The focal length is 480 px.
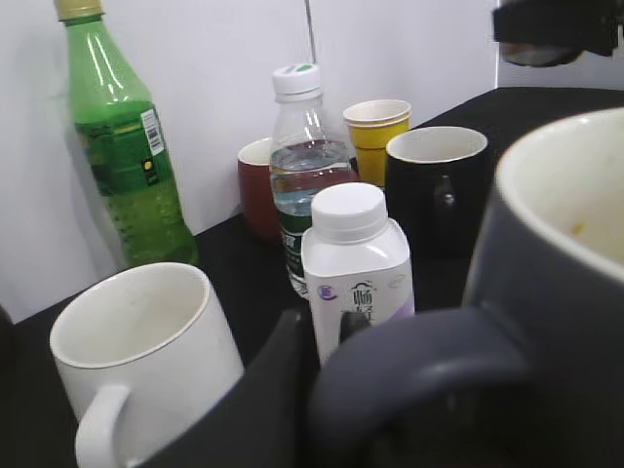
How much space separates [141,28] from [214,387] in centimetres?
30.9

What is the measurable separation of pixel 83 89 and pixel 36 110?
0.06 m

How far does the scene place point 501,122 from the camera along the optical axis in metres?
0.65

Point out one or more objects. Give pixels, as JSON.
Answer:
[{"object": "cup", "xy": [561, 283]}, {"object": "handle", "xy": [419, 374]}]

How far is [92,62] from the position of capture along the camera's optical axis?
338 millimetres

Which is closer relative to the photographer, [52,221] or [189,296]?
[189,296]

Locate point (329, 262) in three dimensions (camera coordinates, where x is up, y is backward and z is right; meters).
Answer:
(-0.022, -0.236, 0.008)

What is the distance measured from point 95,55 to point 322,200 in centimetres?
20.9

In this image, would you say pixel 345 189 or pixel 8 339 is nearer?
pixel 345 189

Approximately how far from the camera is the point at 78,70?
340mm

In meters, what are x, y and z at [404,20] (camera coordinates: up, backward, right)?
(0.254, -0.624, 0.118)

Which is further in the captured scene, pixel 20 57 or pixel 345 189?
pixel 20 57

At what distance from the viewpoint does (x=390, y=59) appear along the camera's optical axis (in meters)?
0.62

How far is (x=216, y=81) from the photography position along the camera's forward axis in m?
0.46

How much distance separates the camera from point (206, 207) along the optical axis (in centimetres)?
48.6

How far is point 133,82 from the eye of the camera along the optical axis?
0.35 metres

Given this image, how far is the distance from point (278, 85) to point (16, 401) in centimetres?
26.4

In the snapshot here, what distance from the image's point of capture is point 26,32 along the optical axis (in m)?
0.35
